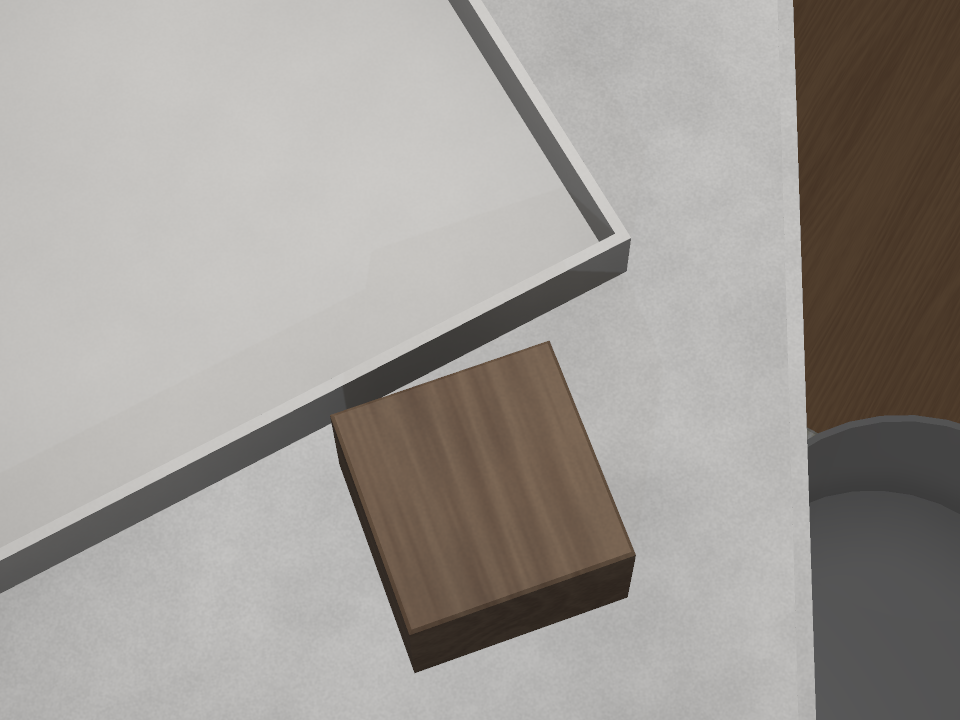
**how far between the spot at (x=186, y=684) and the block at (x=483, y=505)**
About 83 mm apart.

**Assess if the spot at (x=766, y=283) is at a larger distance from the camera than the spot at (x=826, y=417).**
Nope

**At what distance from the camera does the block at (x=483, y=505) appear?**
Looks like 512 mm.

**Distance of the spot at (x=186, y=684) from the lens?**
About 534 mm.

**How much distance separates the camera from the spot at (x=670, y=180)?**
Roughly 580 mm from the viewpoint.

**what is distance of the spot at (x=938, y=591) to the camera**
Close to 1101 mm.

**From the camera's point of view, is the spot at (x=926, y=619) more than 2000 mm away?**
Nope

